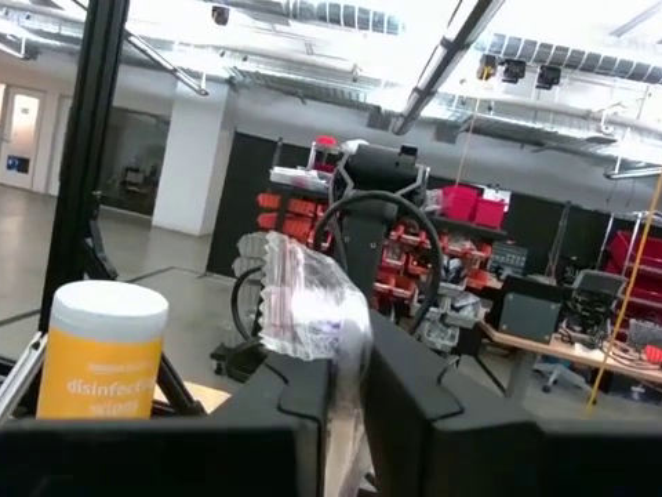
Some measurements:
Question: The surface at <618, 115> to the surface at <417, 46>, how far?
Options: 0.6ft | 6.3ft | 1.3ft | 2.9ft
Answer: 6.3ft

Question: How much distance separates the camera from the surface at <371, 185>?
Options: 1.5ft | 0.5ft | 0.9ft
Answer: 1.5ft

Question: If I'm looking through this camera, how far away is the surface at <585, 123>?
Options: 14.4ft | 9.9ft
Answer: 14.4ft

Question: camera to the surface at <534, 405> distance pls
Options: 5.1ft | 10.9ft
Answer: 10.9ft

